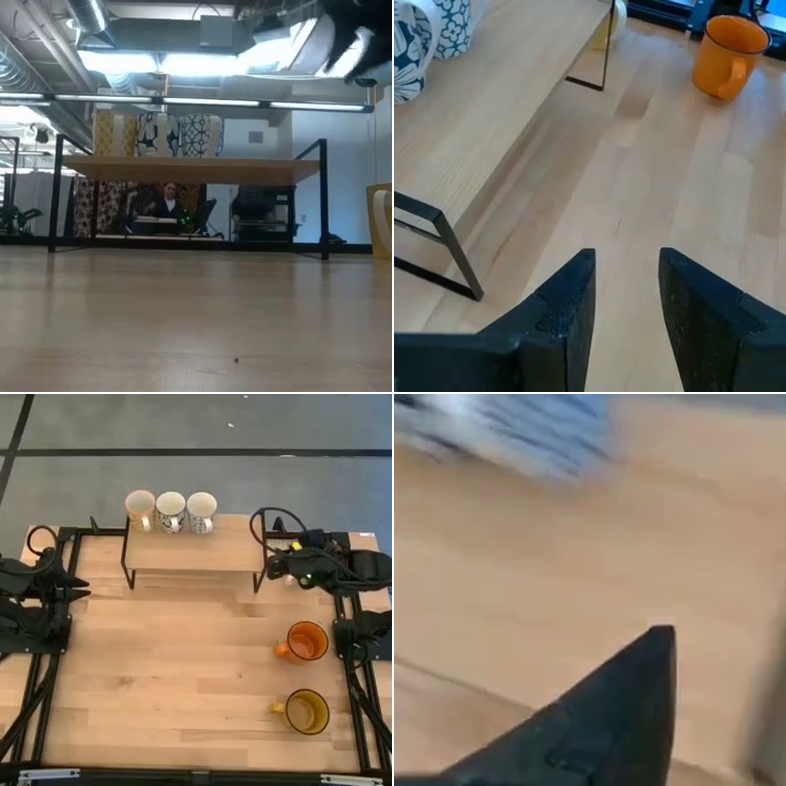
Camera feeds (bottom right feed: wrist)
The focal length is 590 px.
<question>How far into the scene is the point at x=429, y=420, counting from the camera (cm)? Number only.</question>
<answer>33.4</answer>
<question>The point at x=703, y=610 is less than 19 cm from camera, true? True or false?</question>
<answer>False.</answer>
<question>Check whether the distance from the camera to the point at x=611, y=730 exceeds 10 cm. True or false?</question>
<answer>False.</answer>
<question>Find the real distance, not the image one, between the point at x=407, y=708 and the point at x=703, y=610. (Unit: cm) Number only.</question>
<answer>30.6</answer>
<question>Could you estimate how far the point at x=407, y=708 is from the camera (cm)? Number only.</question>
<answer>49.3</answer>
